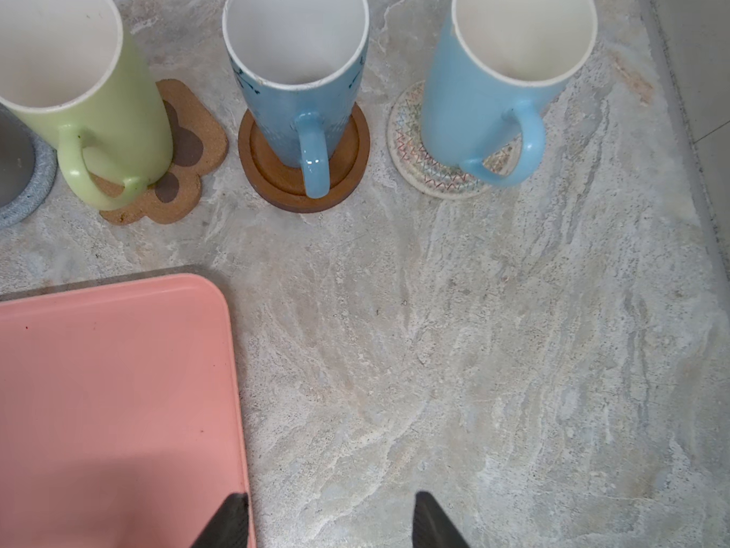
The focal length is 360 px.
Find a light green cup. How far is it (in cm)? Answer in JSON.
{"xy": [59, 65], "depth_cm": 23.7}
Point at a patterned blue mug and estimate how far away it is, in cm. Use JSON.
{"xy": [295, 14], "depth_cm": 22.9}
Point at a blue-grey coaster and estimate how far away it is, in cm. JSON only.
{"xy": [2, 217], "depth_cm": 29.3}
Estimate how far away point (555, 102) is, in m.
0.319
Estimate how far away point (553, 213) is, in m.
0.303
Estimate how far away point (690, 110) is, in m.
0.366
